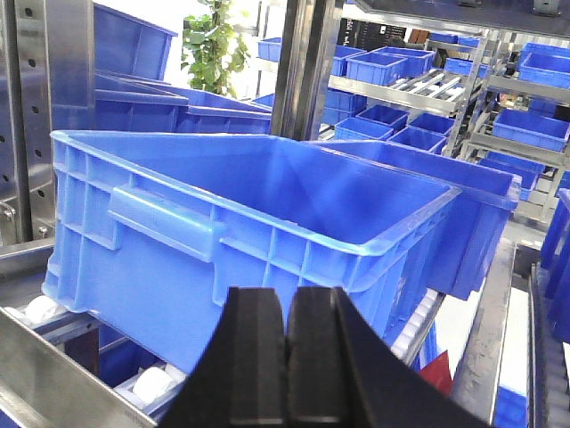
<question>I'd like the distance from the camera to the blue bin at 268,242. Use centimetres.</question>
<answer>~31.0 cm</answer>
<question>What's the distance to the point at 69,328 from the camera position in centimetres?</question>
<answer>~45.1 cm</answer>
<question>Is the distance from the camera to the point at 415,157 greater than the distance to the point at 348,412?</question>
<answer>yes</answer>
<question>distance camera the point at 265,210
Use centimetres.</question>
<answer>~78.1 cm</answer>
<question>Are the camera and the point at 66,338 separated by more than 30 cm?</question>
<answer>yes</answer>
<question>What's the z-distance of the point at 230,213 from the camera in centimetres?</question>
<answer>~32.1 cm</answer>
